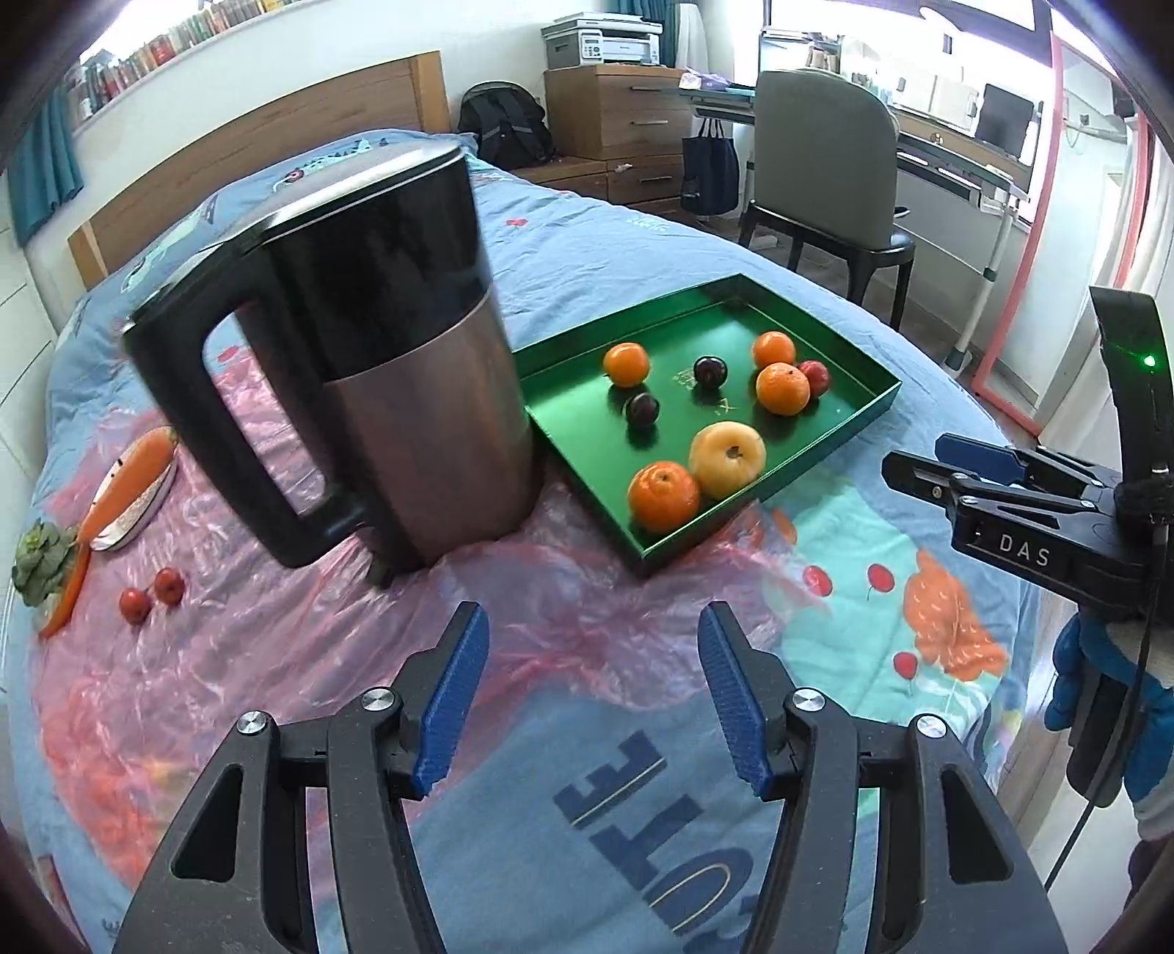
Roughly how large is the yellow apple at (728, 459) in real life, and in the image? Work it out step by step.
Real size ~ 4.6 cm
Edge pixels: (710, 425), (742, 487)
Size in the image = sqrt((742 - 710)**2 + (487 - 425)**2) = 70 px
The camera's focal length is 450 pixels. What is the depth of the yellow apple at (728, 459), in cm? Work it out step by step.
Depth = focal length * real size / size in the image = 450 * 4.6 / 70 = 29.6 cm
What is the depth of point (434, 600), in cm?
24.9
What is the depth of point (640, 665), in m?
0.23
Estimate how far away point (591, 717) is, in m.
0.21
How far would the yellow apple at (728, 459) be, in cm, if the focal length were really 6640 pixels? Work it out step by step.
Depth = focal length * real size / size in the image = 6640 * 4.6 / 70 = 436.3 cm
